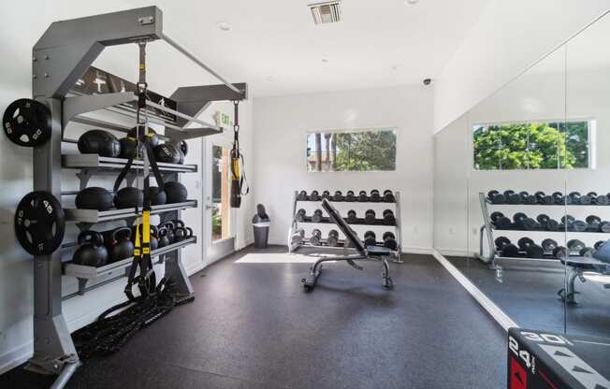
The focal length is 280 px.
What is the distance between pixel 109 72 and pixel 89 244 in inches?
62.6

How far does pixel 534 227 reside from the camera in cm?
239

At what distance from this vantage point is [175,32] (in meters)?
3.21

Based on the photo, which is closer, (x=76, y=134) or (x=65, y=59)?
(x=65, y=59)

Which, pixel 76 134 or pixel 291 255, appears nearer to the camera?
pixel 76 134

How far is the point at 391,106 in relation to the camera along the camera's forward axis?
203 inches

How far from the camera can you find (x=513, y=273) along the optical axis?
263 centimetres

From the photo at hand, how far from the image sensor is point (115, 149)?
211cm

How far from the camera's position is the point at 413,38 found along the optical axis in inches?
133

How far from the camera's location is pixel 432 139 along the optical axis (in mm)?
4980

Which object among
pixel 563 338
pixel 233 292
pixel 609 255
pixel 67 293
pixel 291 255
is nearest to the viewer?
pixel 563 338

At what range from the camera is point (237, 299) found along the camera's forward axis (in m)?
3.03

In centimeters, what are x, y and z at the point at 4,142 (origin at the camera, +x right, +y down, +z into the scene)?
(-200, -34, 184)

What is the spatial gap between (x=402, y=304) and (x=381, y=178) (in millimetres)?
2744

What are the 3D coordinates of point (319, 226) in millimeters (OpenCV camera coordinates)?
(288, 640, 5508)

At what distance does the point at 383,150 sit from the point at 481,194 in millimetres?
2352

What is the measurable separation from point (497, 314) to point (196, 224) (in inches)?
143

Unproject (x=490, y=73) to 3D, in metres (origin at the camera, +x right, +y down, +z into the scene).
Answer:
(1.84, -1.20, 2.75)

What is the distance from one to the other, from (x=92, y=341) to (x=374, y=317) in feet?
7.73

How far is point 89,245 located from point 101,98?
3.39ft

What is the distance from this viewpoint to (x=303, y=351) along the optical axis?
2096 mm

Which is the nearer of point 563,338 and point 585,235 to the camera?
point 563,338

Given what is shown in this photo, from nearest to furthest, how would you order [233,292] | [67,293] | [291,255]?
[67,293] → [233,292] → [291,255]
